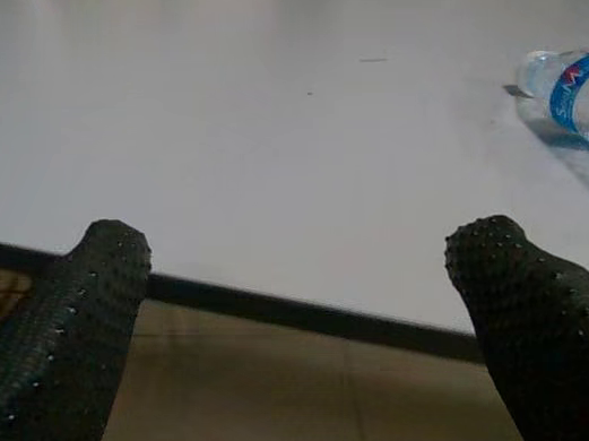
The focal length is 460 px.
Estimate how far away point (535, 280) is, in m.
0.08
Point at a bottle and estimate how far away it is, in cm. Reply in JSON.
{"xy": [582, 101], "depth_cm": 29.9}
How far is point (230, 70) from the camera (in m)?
0.41
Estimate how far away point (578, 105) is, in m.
0.30
